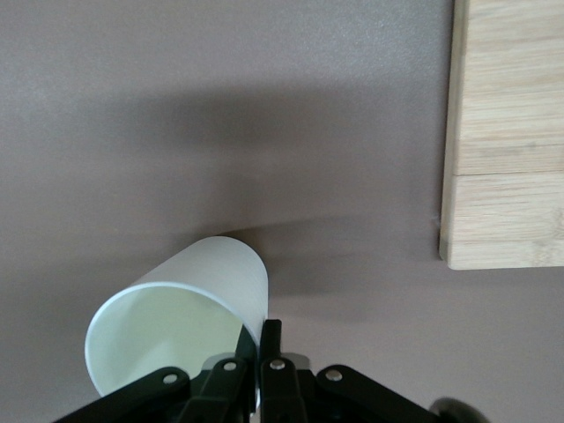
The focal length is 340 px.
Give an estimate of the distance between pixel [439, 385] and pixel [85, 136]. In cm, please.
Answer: 28.0
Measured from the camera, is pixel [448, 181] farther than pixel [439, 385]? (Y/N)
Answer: N
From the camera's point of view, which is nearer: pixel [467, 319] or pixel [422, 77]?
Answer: pixel [422, 77]
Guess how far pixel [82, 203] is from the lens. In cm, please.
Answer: 20.9
